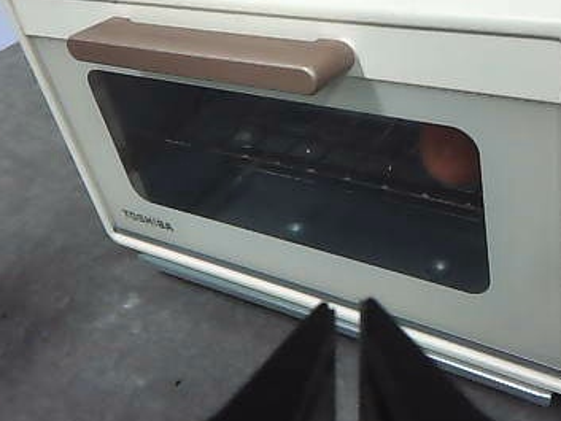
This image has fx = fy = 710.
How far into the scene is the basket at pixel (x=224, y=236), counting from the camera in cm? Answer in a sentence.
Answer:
I can't find the basket in this picture.
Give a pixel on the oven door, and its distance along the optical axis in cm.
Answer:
(x=522, y=248), 28.0 centimeters
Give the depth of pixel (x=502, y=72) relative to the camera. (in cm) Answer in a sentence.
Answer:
Pixel (x=502, y=72) has a depth from the camera of 23.4 centimeters.
